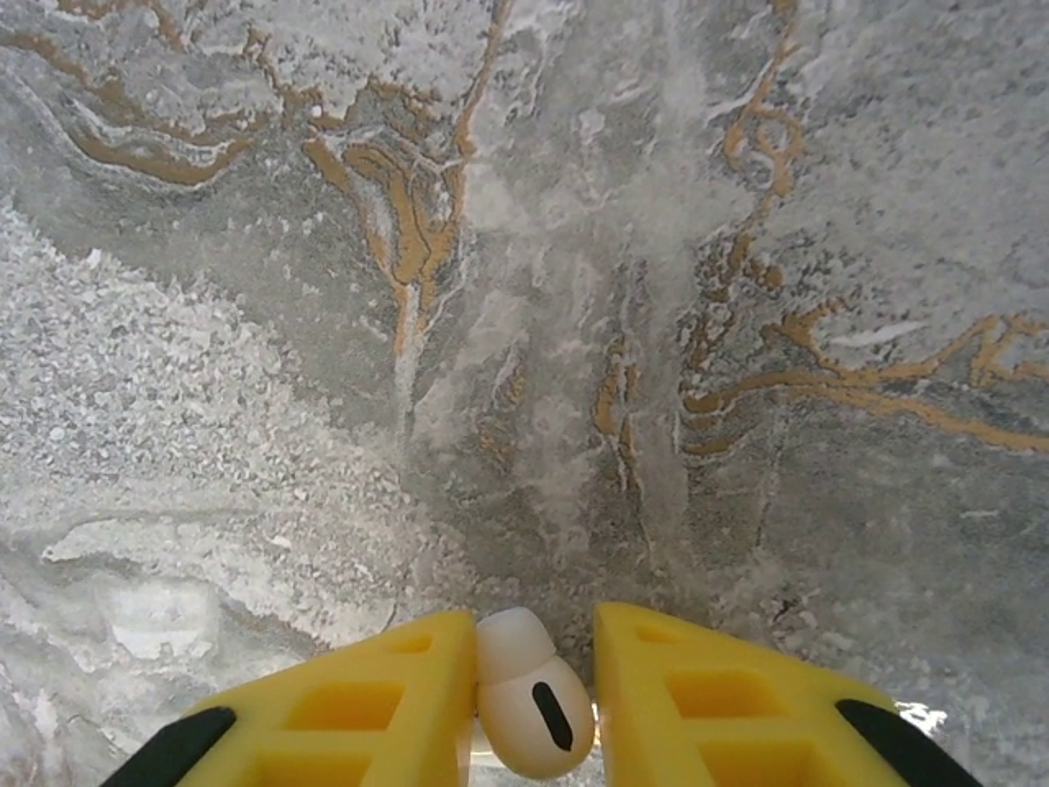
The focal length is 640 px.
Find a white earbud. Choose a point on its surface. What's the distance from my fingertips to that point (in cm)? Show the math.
Where the fingertips would meet: pixel (533, 636), depth ≈ 9.3 cm
White earbud: pixel (533, 704), depth ≈ 8.4 cm
Forward = object depth - fingertip depth = 8.4 - 9.3 = -0.9 cm
Right of the fingertips ≈ 0.0 cm
Down from the fingertips ≈ 0.6 cm
Straight-line distance = √(forward² + right² + down²) = √((-0.9)² + 0.0² + 0.6²) = 1.1 cm
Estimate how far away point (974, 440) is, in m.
0.080
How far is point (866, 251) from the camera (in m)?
0.080
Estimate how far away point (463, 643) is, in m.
0.083
